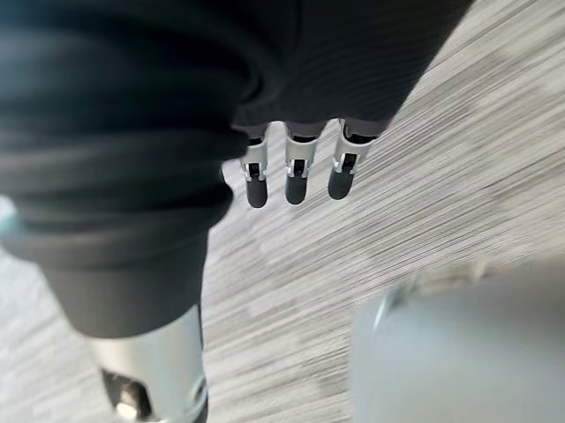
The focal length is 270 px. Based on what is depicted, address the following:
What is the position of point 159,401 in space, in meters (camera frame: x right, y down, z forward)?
(-0.029, 0.045, 0.067)

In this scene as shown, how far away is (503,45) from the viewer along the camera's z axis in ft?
1.69

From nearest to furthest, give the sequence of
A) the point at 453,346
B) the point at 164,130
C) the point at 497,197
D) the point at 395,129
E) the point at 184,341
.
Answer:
the point at 164,130
the point at 184,341
the point at 453,346
the point at 497,197
the point at 395,129

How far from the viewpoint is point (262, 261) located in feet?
2.28

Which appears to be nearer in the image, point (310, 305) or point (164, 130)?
point (164, 130)

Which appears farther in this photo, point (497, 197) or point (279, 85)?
point (497, 197)

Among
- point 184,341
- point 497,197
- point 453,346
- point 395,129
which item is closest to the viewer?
point 184,341

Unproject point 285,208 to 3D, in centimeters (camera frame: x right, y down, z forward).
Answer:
(2.4, -3.7, 68.5)

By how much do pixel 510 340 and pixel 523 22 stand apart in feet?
2.19

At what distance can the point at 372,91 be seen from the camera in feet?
0.25

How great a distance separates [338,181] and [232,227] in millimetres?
608

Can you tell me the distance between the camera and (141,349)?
0.06m

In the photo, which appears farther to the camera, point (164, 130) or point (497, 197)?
point (497, 197)

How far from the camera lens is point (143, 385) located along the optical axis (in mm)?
64

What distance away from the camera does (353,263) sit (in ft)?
1.94

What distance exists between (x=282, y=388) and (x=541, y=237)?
0.59 meters

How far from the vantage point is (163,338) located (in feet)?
0.21

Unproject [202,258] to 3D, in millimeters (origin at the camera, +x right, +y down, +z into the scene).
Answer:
(-19, 9, 68)

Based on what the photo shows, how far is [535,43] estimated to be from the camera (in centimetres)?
49.2

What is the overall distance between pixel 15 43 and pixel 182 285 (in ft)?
0.17

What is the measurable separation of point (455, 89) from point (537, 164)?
210mm

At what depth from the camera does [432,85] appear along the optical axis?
1.858 feet

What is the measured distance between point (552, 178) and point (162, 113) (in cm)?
64.8
